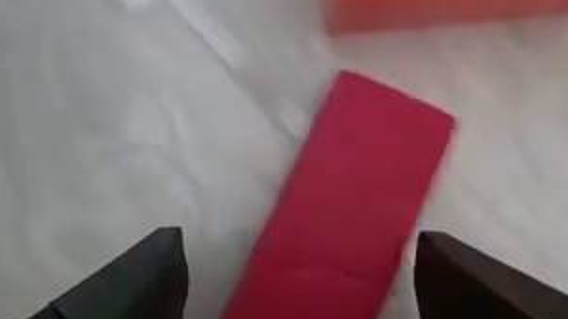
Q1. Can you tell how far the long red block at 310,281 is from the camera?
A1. 4.4 in

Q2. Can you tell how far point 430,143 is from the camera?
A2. 4.6 in

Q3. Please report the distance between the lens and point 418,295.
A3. 4.5 in

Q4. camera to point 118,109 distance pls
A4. 5.1 in

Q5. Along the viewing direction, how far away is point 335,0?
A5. 4.8 in

